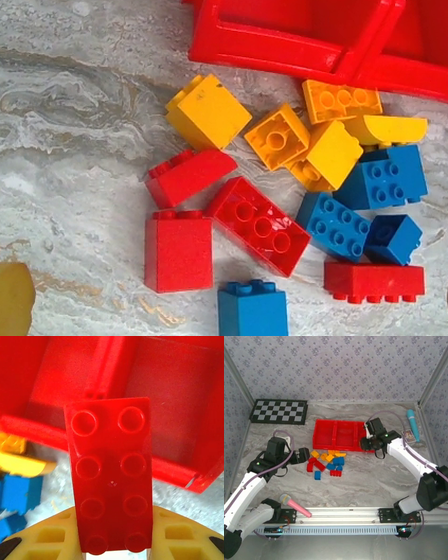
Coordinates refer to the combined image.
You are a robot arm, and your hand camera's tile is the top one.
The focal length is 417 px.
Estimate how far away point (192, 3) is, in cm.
29.8
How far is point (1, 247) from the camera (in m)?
0.221
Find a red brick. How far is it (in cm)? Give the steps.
Location: (178, 249)
Edge pixels: (178, 218), (178, 292)
Span in pixels = 292 − 218 = 74 px
True span ≈ 3.9 cm
Distance = focal length × true span ÷ span in pixels = 417 × 3.9 ÷ 74 = 22.0 cm
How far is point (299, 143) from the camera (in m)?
0.282
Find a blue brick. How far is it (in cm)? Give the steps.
Location: (254, 324)
Edge pixels: (218, 326), (287, 322)
Span in pixels = √((287 − 218)² + (326 − 322)²) = 69 px
True span ≈ 4.2 cm
Distance = focal length × true span ÷ span in pixels = 417 × 4.2 ÷ 69 = 25.4 cm
